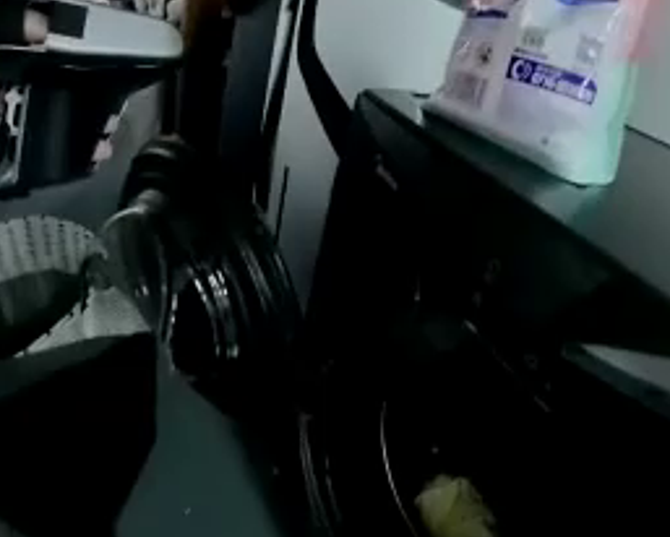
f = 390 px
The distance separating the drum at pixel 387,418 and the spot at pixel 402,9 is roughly 61.3 cm.
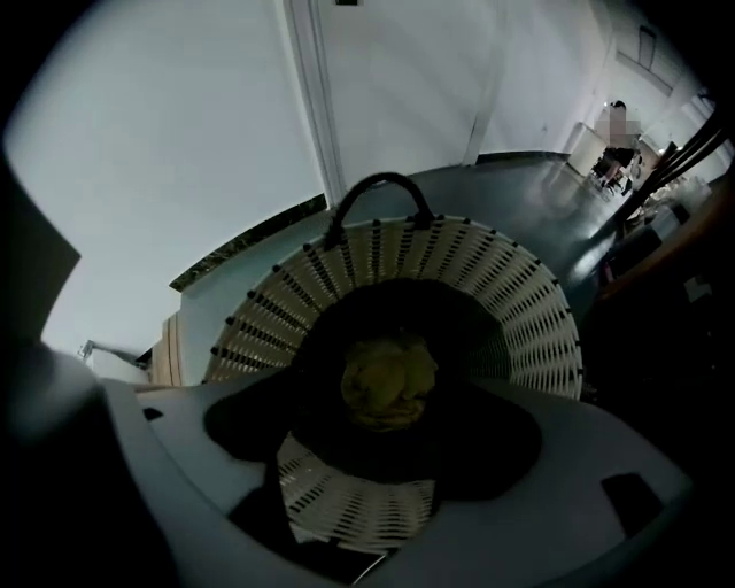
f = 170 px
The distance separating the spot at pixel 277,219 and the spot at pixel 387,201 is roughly 53.5 cm.
